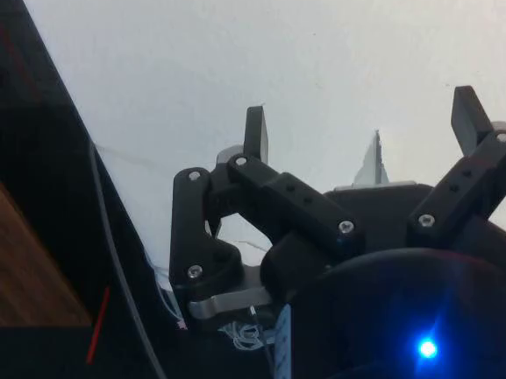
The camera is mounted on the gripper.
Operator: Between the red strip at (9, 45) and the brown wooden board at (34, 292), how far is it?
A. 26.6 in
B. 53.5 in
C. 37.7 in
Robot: A
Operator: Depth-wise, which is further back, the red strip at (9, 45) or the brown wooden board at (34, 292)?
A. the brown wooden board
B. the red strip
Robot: B
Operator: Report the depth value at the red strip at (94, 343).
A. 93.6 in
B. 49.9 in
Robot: B
